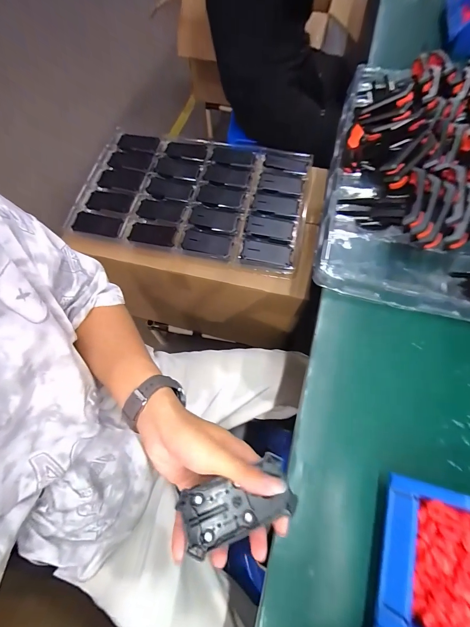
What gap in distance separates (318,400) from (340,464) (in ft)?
0.24

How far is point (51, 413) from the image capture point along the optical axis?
1.050 ft

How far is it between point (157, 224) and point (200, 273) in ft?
0.52

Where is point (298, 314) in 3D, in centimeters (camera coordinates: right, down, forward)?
(14.3, 0.3, 63.9)

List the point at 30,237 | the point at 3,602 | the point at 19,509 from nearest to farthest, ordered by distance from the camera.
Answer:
the point at 30,237, the point at 19,509, the point at 3,602

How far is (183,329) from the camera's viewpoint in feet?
3.21

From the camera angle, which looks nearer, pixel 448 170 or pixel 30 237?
pixel 30 237

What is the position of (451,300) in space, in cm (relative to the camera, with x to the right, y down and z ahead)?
(27.8, -1.7, 36.8)

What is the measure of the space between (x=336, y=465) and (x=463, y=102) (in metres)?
0.63

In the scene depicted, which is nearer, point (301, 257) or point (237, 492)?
point (237, 492)

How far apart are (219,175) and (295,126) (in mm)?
496

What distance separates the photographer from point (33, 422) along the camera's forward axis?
1.012 feet

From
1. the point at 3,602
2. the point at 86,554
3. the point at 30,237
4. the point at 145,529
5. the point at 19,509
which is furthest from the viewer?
the point at 3,602

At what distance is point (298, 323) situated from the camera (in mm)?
670

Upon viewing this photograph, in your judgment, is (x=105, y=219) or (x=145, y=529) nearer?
(x=145, y=529)

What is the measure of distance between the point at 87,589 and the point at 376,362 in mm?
542

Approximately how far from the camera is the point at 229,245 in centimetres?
61.9

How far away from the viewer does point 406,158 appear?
1.394 feet

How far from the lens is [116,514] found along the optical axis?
0.42 meters

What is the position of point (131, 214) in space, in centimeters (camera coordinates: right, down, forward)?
(-23.4, -22.4, 64.6)

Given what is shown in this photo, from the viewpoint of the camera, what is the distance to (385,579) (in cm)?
26.0

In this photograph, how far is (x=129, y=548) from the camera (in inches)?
17.03

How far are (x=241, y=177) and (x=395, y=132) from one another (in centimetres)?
34.2
